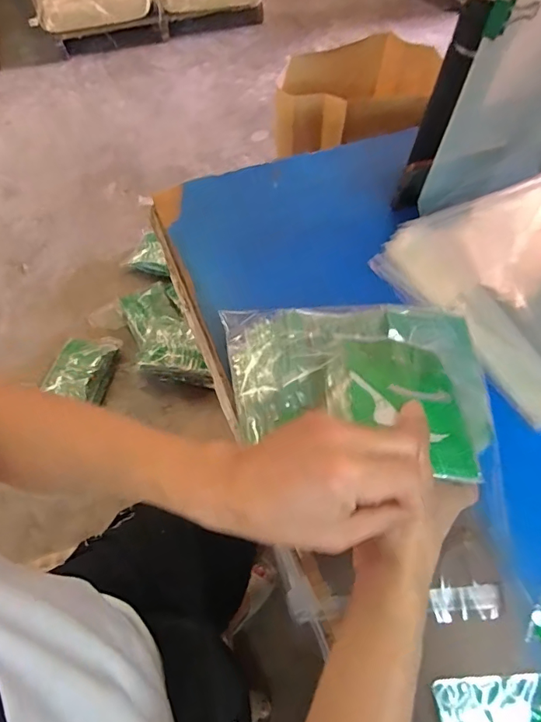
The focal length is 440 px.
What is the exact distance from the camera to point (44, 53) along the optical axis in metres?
2.273

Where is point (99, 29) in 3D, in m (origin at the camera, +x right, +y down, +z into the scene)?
(-0.814, -1.571, 2.185)

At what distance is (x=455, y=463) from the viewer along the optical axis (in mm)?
349

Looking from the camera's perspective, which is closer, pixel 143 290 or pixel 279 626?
pixel 279 626

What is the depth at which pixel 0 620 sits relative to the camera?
27.5 centimetres

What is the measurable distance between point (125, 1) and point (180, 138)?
27.54 inches

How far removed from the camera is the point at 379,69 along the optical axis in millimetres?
1056

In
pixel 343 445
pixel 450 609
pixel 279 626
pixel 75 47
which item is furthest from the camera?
pixel 75 47

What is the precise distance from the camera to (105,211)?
1.724 m

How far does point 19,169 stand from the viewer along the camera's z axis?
1809 millimetres

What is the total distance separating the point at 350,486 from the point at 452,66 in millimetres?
543

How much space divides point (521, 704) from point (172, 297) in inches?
50.98

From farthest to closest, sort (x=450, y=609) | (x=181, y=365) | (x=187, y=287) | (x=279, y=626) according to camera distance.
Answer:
(x=181, y=365)
(x=279, y=626)
(x=187, y=287)
(x=450, y=609)

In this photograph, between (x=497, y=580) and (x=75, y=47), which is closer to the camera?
(x=497, y=580)

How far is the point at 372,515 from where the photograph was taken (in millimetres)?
280

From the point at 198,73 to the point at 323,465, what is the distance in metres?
2.570

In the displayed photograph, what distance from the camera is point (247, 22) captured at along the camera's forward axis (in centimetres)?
230.1

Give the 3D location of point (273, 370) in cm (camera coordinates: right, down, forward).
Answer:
(0.3, 1.0, 44.6)

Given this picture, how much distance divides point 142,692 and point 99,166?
1.992m

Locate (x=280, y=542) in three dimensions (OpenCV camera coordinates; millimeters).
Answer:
(6, 113, 272)

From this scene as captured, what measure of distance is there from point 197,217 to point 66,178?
146.1 centimetres

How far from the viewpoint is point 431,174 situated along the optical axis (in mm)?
616

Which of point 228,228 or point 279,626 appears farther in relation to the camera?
point 279,626
